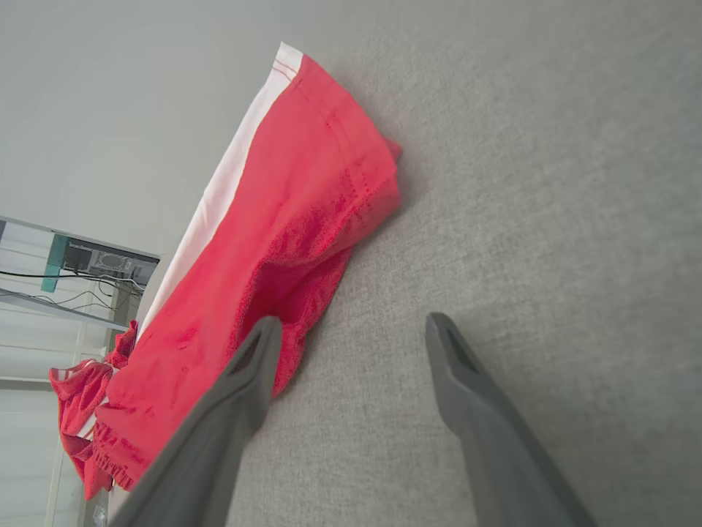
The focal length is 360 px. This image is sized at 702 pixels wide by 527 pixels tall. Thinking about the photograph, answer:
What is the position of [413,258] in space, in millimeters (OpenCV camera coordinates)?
(23, -2, 135)

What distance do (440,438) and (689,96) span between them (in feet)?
0.36

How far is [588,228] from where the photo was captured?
9.4 cm

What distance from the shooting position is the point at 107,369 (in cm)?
41.7

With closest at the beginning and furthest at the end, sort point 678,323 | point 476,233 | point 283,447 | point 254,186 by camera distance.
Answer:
point 678,323 < point 476,233 < point 283,447 < point 254,186

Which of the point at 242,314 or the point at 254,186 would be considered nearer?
the point at 242,314

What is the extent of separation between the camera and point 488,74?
13.6 cm

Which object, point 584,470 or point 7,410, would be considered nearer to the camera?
point 584,470

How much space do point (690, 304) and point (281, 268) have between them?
12.4 centimetres

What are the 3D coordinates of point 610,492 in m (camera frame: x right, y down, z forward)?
(0.056, 0.050, 0.076)

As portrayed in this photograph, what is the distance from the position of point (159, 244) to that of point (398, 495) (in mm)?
1038

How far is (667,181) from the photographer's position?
0.274ft

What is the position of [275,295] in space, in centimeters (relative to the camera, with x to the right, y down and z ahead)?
(-3.3, 1.4, 15.6)

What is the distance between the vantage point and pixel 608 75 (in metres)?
0.10

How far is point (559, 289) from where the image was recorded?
95mm

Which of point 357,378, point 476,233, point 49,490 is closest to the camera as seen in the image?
point 476,233

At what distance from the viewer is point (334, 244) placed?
0.14 m

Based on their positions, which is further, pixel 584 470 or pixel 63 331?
pixel 63 331

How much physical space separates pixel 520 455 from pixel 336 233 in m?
0.10

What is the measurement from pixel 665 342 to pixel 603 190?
4.0 cm

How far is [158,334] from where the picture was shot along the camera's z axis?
9.28 inches

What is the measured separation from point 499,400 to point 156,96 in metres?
0.68

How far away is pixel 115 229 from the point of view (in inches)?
36.10
